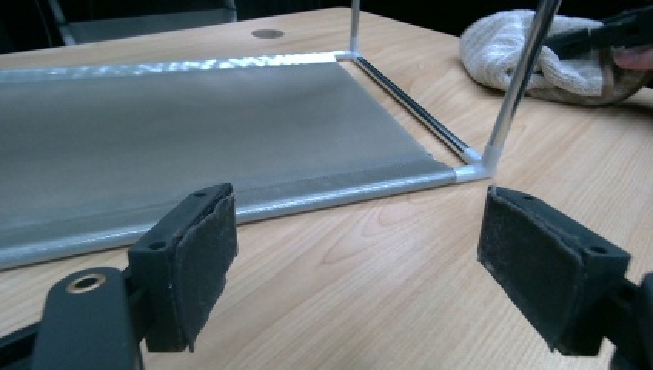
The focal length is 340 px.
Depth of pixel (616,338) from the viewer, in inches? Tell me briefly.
From the viewpoint of this photo, pixel (616,338) is 2.5 in away.
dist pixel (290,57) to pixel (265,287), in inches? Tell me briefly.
The distance of pixel (290,57) from pixel (265,287) is about 12.6 in.
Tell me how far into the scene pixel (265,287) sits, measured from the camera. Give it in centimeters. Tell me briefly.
The camera sees pixel (265,287) at a depth of 16.5 cm.
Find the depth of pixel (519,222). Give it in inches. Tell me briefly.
From where the picture was taken, pixel (519,222) is about 3.2 in away.
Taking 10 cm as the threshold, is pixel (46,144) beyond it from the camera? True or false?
True.
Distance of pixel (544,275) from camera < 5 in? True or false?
True.
